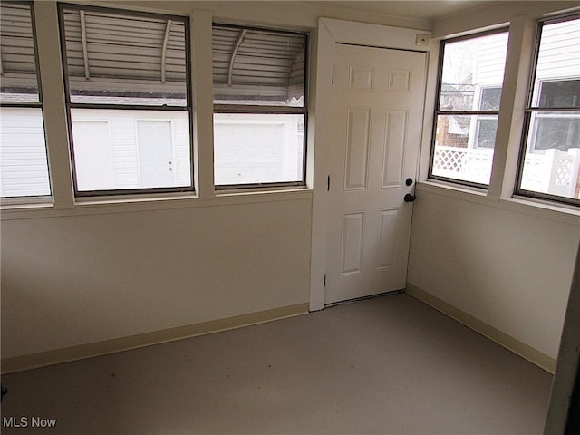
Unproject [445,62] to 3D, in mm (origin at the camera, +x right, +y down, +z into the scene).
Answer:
(1211, -1204, 3266)

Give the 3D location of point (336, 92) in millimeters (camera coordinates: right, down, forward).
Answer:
(338, -902, 3031)

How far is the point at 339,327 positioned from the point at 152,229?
4.95ft

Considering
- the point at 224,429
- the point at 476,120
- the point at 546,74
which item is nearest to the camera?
the point at 224,429

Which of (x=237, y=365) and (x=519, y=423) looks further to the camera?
(x=237, y=365)

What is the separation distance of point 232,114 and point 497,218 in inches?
76.3

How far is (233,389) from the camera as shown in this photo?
2404 millimetres

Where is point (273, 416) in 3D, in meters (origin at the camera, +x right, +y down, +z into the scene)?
(-0.09, 1.05, 2.21)

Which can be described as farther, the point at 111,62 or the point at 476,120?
the point at 476,120

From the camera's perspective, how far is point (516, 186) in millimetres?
2799

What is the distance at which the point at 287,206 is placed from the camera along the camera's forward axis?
10.00 feet

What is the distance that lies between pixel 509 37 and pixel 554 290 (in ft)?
5.24

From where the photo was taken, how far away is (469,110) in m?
3.07

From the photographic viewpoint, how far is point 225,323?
3.04 metres

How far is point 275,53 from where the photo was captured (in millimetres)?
2910

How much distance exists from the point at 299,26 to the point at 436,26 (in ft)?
3.66

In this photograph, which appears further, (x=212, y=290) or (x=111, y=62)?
(x=212, y=290)

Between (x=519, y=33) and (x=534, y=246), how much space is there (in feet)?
4.34

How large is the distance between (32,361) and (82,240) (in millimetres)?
789

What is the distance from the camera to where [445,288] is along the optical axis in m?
3.33

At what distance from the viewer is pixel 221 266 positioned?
2932 millimetres

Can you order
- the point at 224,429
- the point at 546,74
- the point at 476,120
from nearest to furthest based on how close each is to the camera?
the point at 224,429
the point at 546,74
the point at 476,120

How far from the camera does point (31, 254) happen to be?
2.41 m
